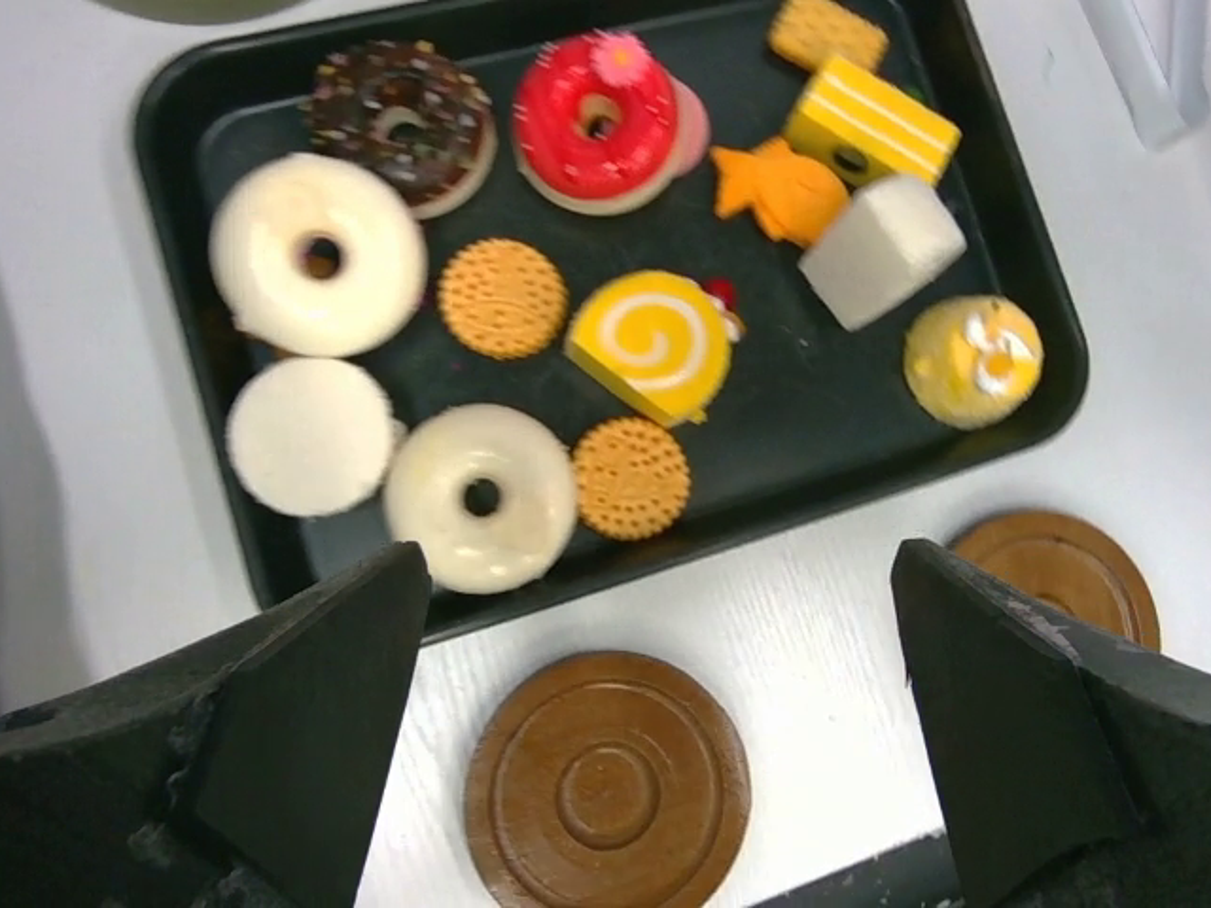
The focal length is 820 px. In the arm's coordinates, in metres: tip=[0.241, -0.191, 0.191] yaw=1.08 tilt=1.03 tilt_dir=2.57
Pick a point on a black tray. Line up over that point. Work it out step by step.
Black tray: at (814, 439)
Where the gripper would land: (604, 566)
Gap right in the image ≈ 0.090 m
Gap up in the image ≈ 0.053 m
Image right, in the arm's axes = (cos(yaw), sin(yaw)) = (cos(1.08), sin(1.08)) = (0.471, 0.882)
Image up, in the arm's axes = (-sin(yaw), cos(yaw)) = (-0.882, 0.471)
Move = gap right · image right + gap up · image up = 0.090 · (0.471, 0.882) + 0.053 · (-0.882, 0.471) = (-0.004, 0.104) m
New position = tip + move = (0.241, -0.191) + (-0.004, 0.104) = (0.237, -0.087) m
Distance to move = √((-0.004)² + 0.104²) = 0.104 m
Lined up before the move (within 0.02 m)? 0.104 ≥ 0.02, so no
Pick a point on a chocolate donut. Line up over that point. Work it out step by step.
Chocolate donut: at (398, 104)
Where the gripper would land: (604, 566)
Gap right in the image ≈ -0.082 m
Gap up in the image ≈ 0.179 m
Image right, in the arm's axes = (cos(yaw), sin(yaw)) = (cos(1.08), sin(1.08)) = (0.471, 0.882)
Image up, in the arm's axes = (-sin(yaw), cos(yaw)) = (-0.882, 0.471)
Move = gap right · image right + gap up · image up = -0.082 · (0.471, 0.882) + 0.179 · (-0.882, 0.471) = (-0.196, 0.012) m
New position = tip + move = (0.241, -0.191) + (-0.196, 0.012) = (0.045, -0.179) m
Distance to move = √((-0.196)² + 0.012²) = 0.196 m
Lined up before the move (within 0.02 m)? 0.196 ≥ 0.02, so no
